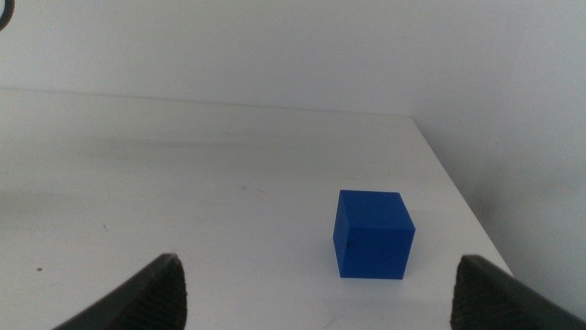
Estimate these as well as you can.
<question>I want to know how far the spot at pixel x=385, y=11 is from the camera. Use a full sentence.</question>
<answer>The spot at pixel x=385, y=11 appears at a camera distance of 581 millimetres.</answer>
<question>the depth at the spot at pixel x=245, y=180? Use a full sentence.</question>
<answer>Relative to the camera, the spot at pixel x=245, y=180 sits at a depth of 458 millimetres.</answer>
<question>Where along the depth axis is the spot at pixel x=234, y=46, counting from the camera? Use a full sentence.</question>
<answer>The spot at pixel x=234, y=46 appears at a camera distance of 595 millimetres.</answer>
